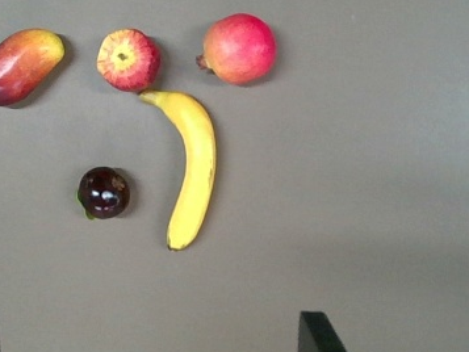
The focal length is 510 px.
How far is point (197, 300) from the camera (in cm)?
61.7
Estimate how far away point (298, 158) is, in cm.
59.6
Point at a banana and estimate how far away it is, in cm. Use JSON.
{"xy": [192, 120], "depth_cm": 57.5}
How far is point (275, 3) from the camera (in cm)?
59.4
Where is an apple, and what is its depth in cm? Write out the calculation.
Location: (128, 57)
Edges: (100, 50), (158, 69)
Size in the image = sqrt((158 - 100)^2 + (69 - 50)^2) = 61 px
Real size ≈ 6.6 cm
Depth = focal length * real size / size in the image = 510 * 6.6 / 61 = 55.2 cm
